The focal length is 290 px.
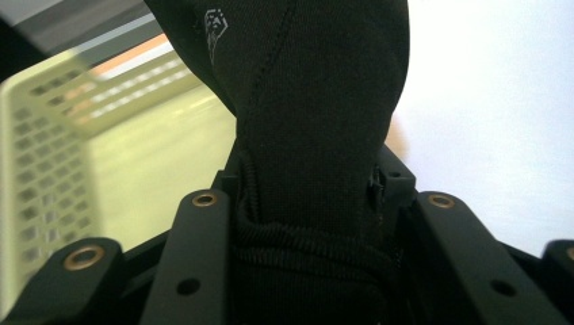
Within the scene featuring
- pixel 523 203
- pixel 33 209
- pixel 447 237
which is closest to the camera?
pixel 447 237

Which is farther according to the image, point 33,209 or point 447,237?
point 33,209

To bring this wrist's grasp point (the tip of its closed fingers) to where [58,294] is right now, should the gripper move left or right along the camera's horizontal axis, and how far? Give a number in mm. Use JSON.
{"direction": "left", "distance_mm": 49}

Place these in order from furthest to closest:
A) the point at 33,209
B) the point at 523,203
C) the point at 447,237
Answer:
the point at 523,203 > the point at 33,209 > the point at 447,237

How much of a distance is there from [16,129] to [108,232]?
0.105m

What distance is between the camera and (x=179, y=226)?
0.218ft

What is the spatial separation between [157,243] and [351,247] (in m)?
0.048

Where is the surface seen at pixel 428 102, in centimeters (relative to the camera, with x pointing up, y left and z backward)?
(5.5, -12.9, -26.7)

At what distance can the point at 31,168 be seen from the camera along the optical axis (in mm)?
219

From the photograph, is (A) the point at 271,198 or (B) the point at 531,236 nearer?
(A) the point at 271,198

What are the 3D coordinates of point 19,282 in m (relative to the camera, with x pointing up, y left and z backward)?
(-0.073, 0.162, -0.177)

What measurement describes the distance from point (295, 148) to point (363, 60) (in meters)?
0.032

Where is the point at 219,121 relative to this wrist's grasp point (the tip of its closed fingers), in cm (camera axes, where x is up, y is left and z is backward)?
(4.2, 7.4, -16.9)

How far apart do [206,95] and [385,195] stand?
0.251 meters

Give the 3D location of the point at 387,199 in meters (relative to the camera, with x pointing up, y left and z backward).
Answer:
(-0.010, -0.028, -0.082)

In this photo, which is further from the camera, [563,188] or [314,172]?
[563,188]

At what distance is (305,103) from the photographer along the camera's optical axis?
0.081 meters

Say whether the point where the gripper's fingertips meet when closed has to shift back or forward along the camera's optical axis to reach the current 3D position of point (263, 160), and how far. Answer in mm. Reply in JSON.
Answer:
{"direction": "back", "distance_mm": 29}

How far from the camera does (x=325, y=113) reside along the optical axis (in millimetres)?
81

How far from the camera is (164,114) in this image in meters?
0.292

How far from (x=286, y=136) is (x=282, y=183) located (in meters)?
0.013

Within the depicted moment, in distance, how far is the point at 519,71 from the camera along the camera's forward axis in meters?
0.268

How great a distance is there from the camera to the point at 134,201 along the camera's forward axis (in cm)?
26.1

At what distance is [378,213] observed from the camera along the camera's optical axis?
8.1 cm

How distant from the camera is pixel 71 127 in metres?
0.276

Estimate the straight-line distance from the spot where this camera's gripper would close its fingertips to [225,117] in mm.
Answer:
190

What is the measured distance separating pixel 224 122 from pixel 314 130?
213 millimetres
